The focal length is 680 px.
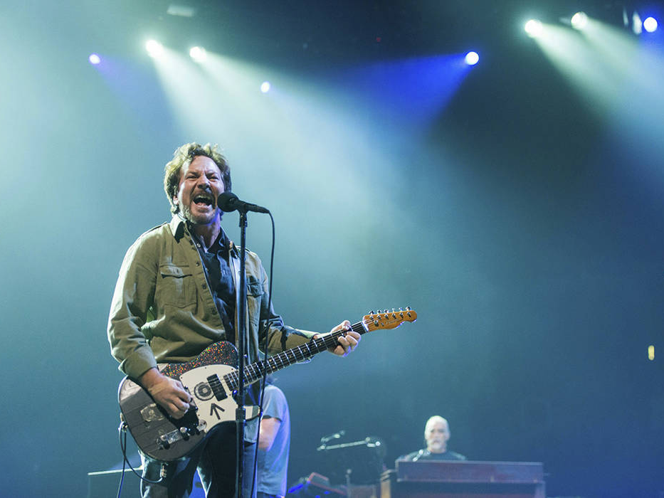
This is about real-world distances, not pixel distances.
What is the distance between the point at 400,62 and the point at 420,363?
177 inches

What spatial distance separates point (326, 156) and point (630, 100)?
4233 millimetres

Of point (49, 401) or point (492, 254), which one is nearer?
point (49, 401)

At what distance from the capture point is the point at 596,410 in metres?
9.94

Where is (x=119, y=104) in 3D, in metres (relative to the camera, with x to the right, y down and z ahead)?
(-2.69, -1.83, 8.52)

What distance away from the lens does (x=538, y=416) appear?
33.1 ft

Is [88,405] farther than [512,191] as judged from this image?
No

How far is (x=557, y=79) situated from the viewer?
373 inches

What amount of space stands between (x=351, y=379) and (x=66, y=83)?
5684 mm

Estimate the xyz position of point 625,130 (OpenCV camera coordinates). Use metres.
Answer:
(4.09, -1.65, 9.55)

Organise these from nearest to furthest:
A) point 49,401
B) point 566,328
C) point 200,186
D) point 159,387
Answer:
point 159,387 < point 200,186 < point 49,401 < point 566,328

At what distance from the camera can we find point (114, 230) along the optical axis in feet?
28.8

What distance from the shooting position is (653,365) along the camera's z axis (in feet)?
32.5

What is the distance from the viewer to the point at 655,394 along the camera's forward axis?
9769 millimetres

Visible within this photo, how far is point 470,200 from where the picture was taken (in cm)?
1031

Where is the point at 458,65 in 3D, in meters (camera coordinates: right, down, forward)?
(1.79, -2.60, 9.65)

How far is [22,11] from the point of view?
7687mm

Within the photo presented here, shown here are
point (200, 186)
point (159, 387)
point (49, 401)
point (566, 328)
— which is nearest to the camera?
point (159, 387)

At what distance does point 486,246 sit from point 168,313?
26.1ft

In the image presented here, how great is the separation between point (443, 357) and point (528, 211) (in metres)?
2.60

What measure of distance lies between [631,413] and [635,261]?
7.36ft

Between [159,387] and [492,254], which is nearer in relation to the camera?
[159,387]

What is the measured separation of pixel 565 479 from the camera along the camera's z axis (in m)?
9.84
